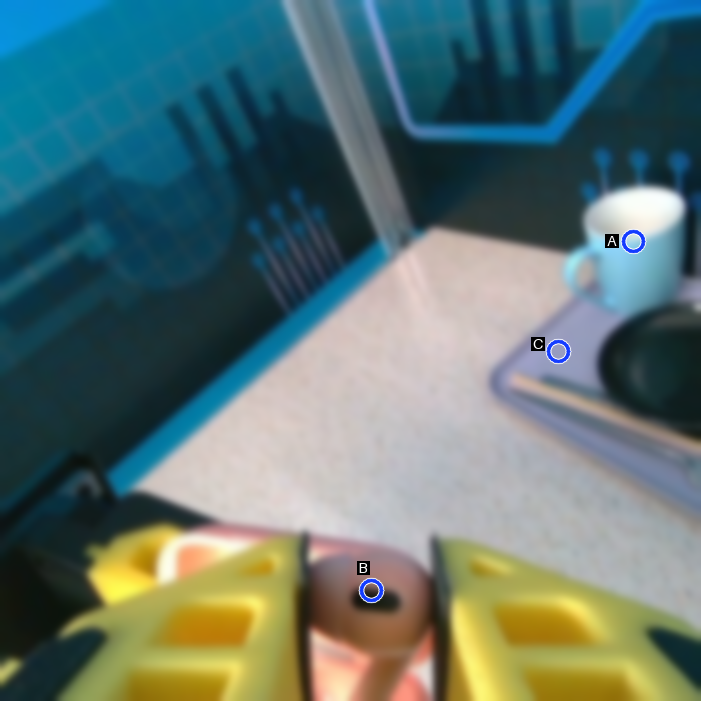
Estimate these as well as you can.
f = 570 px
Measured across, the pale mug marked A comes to 9.4 cm.
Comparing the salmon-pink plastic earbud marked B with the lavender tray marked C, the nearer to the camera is the salmon-pink plastic earbud.
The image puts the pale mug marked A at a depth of 48.5 cm.
